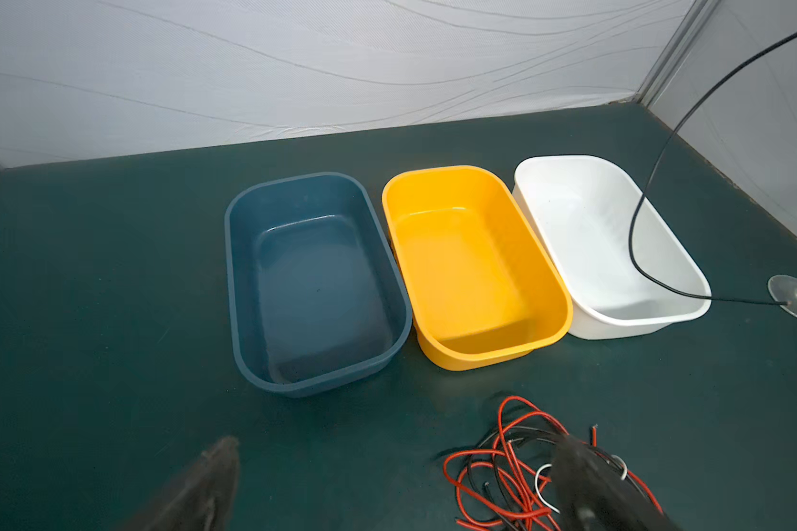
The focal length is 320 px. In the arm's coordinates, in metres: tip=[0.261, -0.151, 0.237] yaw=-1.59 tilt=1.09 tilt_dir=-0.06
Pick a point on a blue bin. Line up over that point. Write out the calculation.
Blue bin: at (320, 308)
Spot straight below the gripper: (377, 501)
Gap right in the picture ≈ -0.069 m
Gap up in the picture ≈ 0.176 m
Picture right, in the arm's axes = (cos(yaw), sin(yaw)) = (cos(-1.59), sin(-1.59)) = (-0.019, -1.000)
Picture up, in the arm's axes = (-sin(yaw), cos(yaw)) = (1.000, -0.019)
Move = gap right × picture right + gap up × picture up = -0.069 × (-0.019, -1.000) + 0.176 × (1.000, -0.019) = (0.177, 0.066) m
Goal = tip + move = (0.261, -0.151) + (0.177, 0.066) = (0.438, -0.085) m
Distance to move = √(0.177² + 0.066²) = 0.189 m
Lined up to begin with (within 0.02 m)? 0.189 ≥ 0.02, so no
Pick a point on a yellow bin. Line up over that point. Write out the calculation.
Yellow bin: at (489, 296)
Spot straight below the gripper: (377, 501)
Gap right in the picture ≈ 0.132 m
Gap up in the picture ≈ 0.197 m
Picture right, in the arm's axes = (cos(yaw), sin(yaw)) = (cos(-1.59), sin(-1.59)) = (-0.019, -1.000)
Picture up, in the arm's axes = (-sin(yaw), cos(yaw)) = (1.000, -0.019)
Move = gap right × picture right + gap up × picture up = 0.132 × (-0.019, -1.000) + 0.197 × (1.000, -0.019) = (0.194, -0.136) m
Goal = tip + move = (0.261, -0.151) + (0.194, -0.136) = (0.455, -0.287) m
Distance to move = √(0.194² + (-0.136)²) = 0.237 m
Lined up to begin with (within 0.02 m)? 0.237 ≥ 0.02, so no
